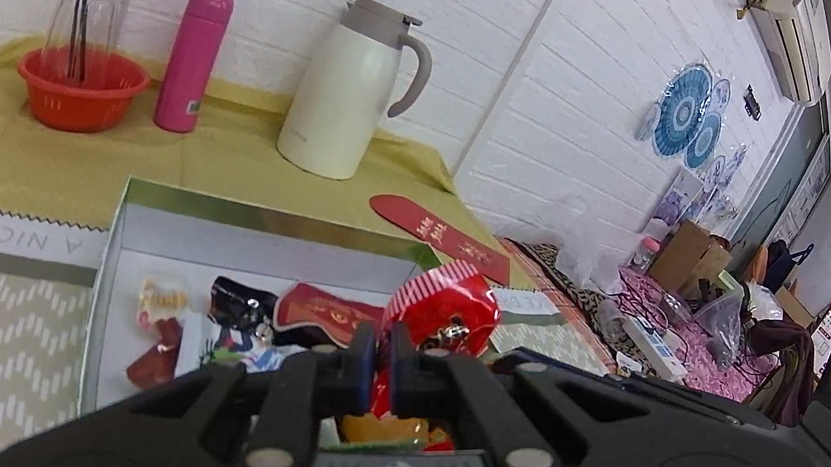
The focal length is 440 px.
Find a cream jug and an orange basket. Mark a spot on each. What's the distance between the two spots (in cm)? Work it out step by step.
Cream jug: pixel (350, 88), depth ≈ 58.5 cm
Orange basket: pixel (84, 94), depth ≈ 36.9 cm
Offset in the image plane ≈ 27.4 cm
Depth offset = 58.5 − 36.9 = 21.6 cm
Total distance = √(offset in the image plane² + depth offset²) = √(27.4² + 21.6²) = 34.9 cm
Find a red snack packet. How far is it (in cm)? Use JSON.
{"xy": [442, 314], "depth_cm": 16.1}
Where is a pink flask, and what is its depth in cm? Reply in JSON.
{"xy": [193, 58], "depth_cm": 49.6}
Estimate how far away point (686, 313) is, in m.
1.145
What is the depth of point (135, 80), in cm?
49.0
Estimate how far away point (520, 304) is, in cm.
57.0
